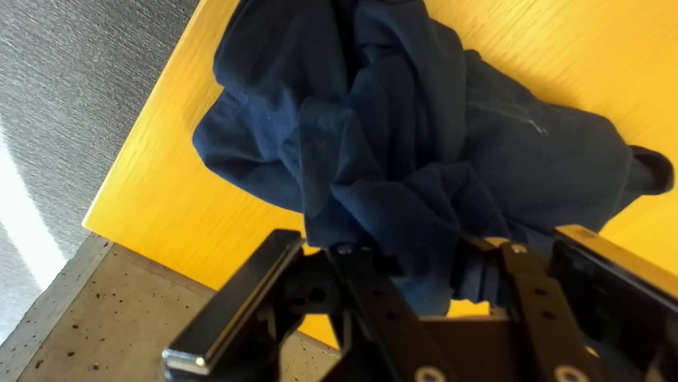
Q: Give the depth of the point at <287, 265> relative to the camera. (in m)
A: 0.116 metres
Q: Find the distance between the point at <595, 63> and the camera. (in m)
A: 0.262 metres
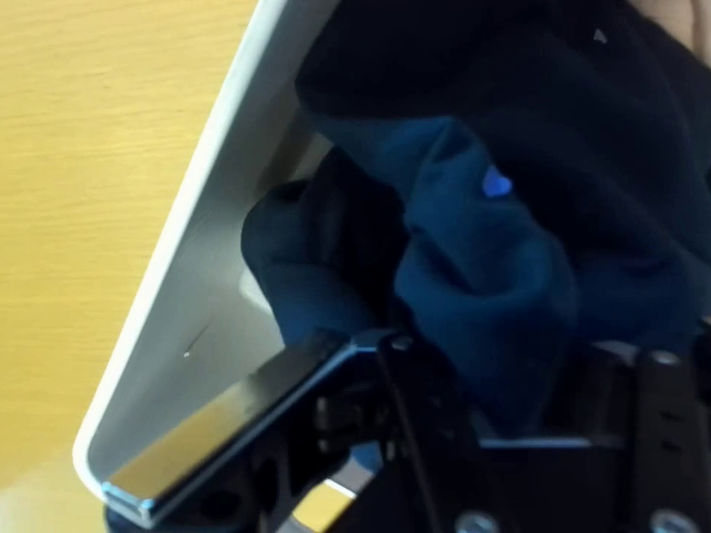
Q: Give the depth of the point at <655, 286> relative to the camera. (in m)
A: 0.138 metres
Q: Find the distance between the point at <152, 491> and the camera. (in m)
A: 0.082 metres
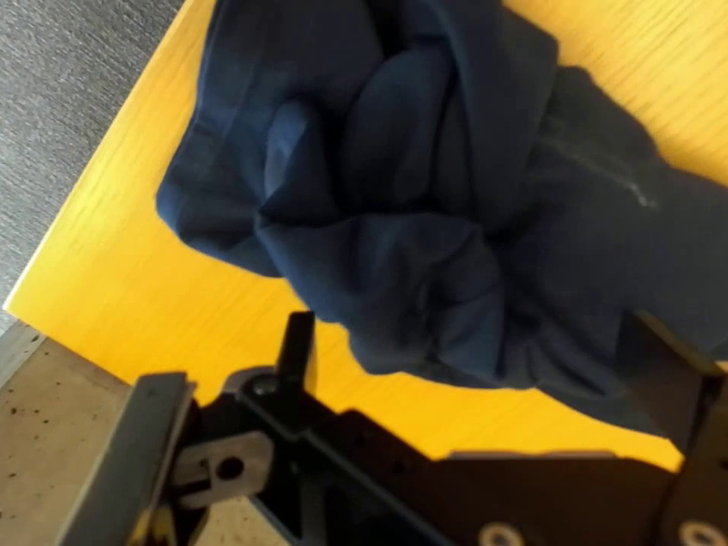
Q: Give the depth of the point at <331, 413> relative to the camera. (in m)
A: 0.100 metres
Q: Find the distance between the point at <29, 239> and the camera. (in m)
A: 1.255 metres
